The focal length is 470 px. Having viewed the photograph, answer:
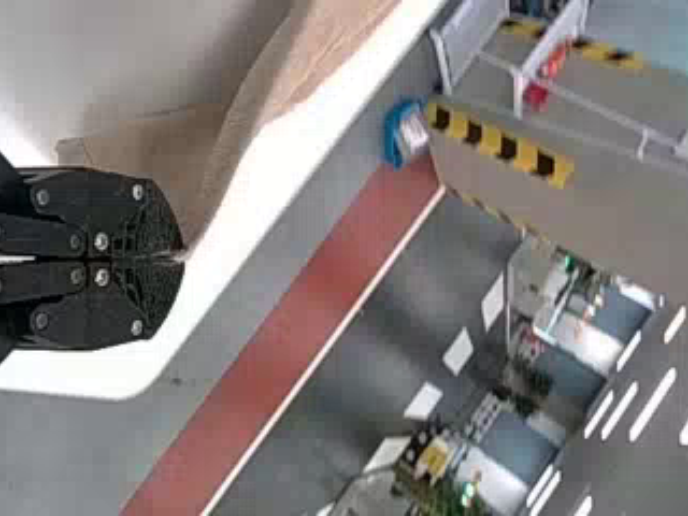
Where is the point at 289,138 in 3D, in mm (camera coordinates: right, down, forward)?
(-66, -143, 557)

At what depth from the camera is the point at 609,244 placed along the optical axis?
231.4cm

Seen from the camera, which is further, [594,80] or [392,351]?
[392,351]

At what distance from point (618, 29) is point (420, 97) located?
966 mm

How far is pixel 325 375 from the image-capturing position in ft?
11.100

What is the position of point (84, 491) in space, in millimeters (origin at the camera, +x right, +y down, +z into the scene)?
(-1072, 966, 1908)

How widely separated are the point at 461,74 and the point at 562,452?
13.020 m

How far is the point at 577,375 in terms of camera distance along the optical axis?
1309.4 centimetres

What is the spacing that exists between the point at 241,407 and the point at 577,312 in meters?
11.851

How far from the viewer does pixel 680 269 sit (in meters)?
2.115

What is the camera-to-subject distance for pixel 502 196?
2.657 m

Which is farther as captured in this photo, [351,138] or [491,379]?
[491,379]

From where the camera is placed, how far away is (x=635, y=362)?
35.440ft

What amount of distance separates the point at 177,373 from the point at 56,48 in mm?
1841

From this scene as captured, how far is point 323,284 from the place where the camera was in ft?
8.539

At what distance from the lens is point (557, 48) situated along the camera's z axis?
6.643 feet

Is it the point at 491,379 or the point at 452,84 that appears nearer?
the point at 452,84

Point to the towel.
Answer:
(201, 162)
